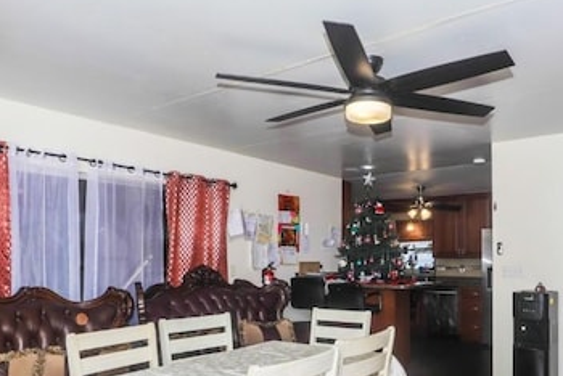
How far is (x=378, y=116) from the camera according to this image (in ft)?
7.57

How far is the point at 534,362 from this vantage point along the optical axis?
3.52m

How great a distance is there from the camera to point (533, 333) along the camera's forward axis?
3596 millimetres

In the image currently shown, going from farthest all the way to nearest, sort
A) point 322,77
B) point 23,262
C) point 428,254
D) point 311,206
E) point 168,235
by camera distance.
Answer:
1. point 428,254
2. point 311,206
3. point 168,235
4. point 23,262
5. point 322,77

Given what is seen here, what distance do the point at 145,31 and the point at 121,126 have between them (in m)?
1.94

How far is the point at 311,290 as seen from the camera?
497 cm

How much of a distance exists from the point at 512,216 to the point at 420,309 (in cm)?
378

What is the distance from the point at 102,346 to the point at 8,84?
186 cm

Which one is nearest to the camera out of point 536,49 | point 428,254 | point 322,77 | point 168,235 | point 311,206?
point 536,49

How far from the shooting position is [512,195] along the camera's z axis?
4.18m

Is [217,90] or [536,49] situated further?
[217,90]

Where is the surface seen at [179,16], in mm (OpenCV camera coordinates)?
(-428, -745, 2331)

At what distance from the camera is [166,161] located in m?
4.58

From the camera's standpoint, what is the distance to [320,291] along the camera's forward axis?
16.0 feet

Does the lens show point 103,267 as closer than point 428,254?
Yes

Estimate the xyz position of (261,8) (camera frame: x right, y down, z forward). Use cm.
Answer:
(-7, -76, 219)

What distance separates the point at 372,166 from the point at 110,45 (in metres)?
3.51

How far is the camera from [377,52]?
2494mm

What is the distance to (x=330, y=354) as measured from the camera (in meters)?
1.78

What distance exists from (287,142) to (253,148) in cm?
44

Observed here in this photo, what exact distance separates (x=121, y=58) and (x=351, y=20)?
52.4 inches

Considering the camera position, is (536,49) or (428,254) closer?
(536,49)

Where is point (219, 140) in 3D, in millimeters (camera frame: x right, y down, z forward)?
(-534, -415, 4646)
